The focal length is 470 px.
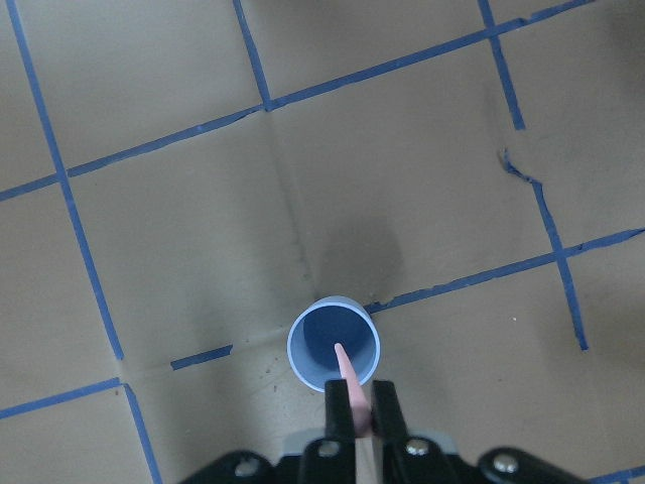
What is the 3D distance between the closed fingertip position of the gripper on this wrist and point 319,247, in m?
0.343

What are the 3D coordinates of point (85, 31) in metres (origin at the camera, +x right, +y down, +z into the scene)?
(-0.269, -0.228, 0.511)

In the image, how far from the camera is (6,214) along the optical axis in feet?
1.731

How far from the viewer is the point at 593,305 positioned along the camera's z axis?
47.5cm

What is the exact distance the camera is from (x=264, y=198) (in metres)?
0.501

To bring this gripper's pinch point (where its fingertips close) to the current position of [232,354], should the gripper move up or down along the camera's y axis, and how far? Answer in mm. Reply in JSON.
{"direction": "down", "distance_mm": 67}

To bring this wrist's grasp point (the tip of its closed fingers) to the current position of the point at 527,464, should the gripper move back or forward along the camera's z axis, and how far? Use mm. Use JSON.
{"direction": "back", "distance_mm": 55}

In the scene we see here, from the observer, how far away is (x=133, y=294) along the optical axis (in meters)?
0.519

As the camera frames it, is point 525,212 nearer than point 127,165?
Yes

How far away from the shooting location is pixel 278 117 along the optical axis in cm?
49.6

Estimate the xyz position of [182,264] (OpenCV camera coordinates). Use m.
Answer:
(-0.160, 0.028, 0.512)

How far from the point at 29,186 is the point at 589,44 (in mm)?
617

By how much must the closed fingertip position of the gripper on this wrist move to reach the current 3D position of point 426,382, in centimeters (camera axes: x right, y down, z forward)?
(9.3, 9.2, 33.4)

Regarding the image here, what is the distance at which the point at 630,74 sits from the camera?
1.521ft

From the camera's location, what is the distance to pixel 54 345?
53.0cm

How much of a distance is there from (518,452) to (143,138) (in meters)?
0.497

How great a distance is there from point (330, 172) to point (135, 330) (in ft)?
0.913

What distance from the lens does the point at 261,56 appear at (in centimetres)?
49.5

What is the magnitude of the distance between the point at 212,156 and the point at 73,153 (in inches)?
6.27

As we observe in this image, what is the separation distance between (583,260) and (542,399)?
0.492ft

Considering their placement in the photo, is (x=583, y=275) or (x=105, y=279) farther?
(x=105, y=279)

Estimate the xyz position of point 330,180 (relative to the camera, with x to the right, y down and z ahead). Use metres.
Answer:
(0.002, -0.061, 0.494)

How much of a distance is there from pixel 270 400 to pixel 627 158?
1.471 ft

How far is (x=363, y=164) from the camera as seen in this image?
49.0 centimetres
